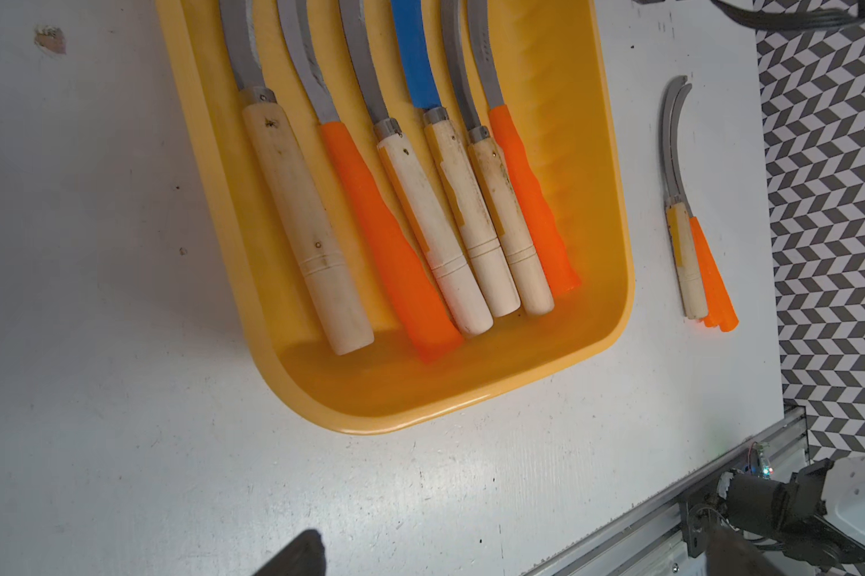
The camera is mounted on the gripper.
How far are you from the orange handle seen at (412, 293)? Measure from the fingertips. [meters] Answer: 0.165 m
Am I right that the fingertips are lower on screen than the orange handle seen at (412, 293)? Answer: yes
